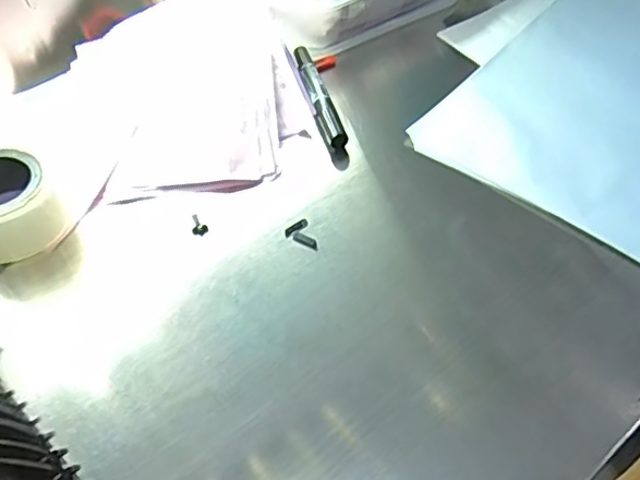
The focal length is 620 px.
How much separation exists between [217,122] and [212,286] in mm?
170

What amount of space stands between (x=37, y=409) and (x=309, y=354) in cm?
18.8

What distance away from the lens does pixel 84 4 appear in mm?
659

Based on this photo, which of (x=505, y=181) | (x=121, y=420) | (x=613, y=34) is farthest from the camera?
(x=613, y=34)

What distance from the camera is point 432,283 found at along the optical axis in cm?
48.5

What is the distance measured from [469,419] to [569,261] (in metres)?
0.162

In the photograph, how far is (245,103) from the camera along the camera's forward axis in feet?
1.935

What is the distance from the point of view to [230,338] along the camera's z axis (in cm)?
44.9

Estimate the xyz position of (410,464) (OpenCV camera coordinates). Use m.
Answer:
(0.058, 0.144, 0.400)

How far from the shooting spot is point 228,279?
0.491 meters

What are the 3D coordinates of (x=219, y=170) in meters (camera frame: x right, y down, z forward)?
(-0.090, -0.062, 0.551)

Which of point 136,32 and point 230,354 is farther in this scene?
point 136,32

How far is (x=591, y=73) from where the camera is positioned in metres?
0.637

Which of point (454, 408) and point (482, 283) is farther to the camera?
point (482, 283)

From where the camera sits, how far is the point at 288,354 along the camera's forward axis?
1.445 feet

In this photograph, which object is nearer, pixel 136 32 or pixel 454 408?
pixel 454 408

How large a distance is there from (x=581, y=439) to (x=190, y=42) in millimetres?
496

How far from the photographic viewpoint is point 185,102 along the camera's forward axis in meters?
0.582

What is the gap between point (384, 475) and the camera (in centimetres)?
39.4

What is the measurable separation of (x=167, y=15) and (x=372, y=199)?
293 millimetres

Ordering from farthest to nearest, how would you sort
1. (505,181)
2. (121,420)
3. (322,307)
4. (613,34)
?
(613,34), (505,181), (322,307), (121,420)

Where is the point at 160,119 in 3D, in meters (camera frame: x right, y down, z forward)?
(-0.147, -0.111, 0.567)

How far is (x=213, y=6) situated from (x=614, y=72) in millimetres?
416
